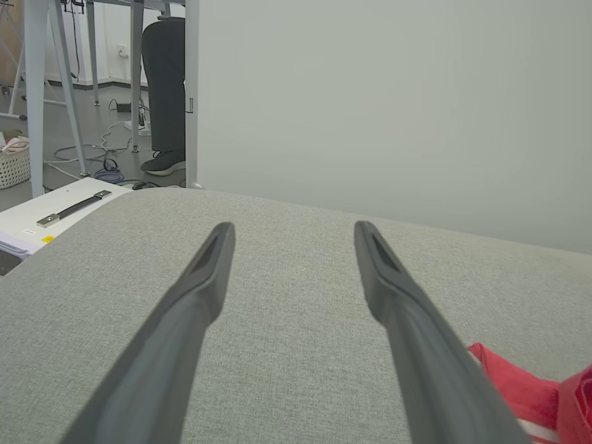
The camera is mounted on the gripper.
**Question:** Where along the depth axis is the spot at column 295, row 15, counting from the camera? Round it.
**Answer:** 58 centimeters

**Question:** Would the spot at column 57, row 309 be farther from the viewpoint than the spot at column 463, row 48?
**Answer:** nope

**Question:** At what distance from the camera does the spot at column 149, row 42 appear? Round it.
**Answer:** 113 centimeters

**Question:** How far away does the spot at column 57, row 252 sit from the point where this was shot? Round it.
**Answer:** 34 centimeters

